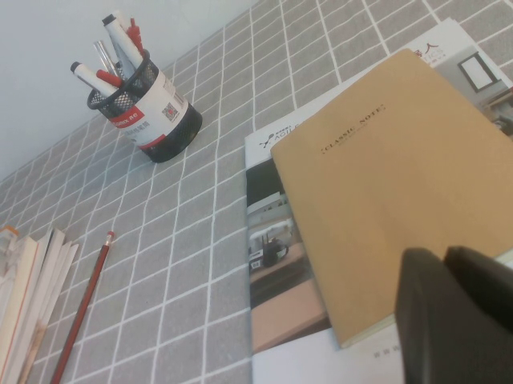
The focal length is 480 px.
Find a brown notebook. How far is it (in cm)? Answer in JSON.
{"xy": [377, 176], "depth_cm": 32.4}
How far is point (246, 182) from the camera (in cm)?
43.7
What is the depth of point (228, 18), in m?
0.720
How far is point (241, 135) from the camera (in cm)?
50.1
